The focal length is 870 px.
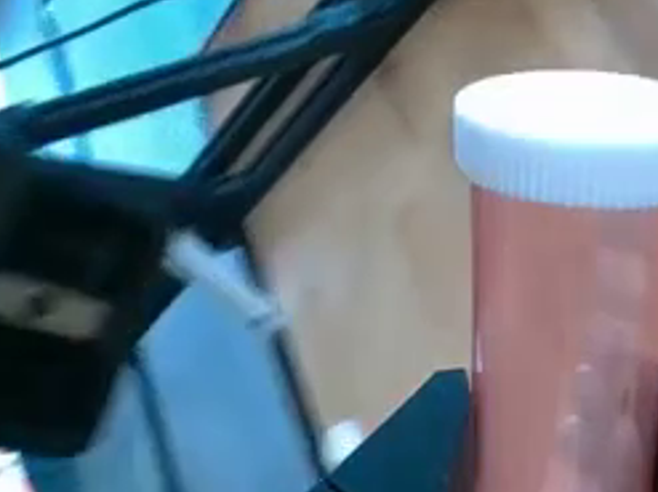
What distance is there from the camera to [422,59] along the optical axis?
608mm

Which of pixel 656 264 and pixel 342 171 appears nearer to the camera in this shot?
pixel 656 264

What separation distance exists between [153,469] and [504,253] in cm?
240.7

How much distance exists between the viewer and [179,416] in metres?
2.30

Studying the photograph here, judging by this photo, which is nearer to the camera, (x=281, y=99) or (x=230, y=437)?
(x=281, y=99)

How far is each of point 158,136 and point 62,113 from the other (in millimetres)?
174

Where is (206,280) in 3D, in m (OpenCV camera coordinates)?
(-0.093, 0.028, 0.718)

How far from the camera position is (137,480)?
2428 millimetres

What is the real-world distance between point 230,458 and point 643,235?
2.11 metres

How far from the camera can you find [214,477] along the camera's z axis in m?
2.17

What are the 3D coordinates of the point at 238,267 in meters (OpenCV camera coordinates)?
(-0.070, 0.018, 0.737)

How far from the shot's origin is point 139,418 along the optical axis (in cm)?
244.7

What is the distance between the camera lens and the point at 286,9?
2.403 feet

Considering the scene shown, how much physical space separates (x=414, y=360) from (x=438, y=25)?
23.1 cm

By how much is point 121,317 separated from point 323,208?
0.51m

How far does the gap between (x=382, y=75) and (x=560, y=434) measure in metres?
0.57

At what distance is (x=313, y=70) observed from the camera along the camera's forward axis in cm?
67.6

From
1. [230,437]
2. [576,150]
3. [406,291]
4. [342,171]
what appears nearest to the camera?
[576,150]

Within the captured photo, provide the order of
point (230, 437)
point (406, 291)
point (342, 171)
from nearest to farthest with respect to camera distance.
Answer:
point (406, 291) < point (342, 171) < point (230, 437)

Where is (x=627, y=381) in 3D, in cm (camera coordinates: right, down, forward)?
(3.1, 1.4, 8.7)

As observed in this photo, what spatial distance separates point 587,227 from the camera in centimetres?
8.0

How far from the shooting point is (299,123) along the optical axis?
27.03 inches
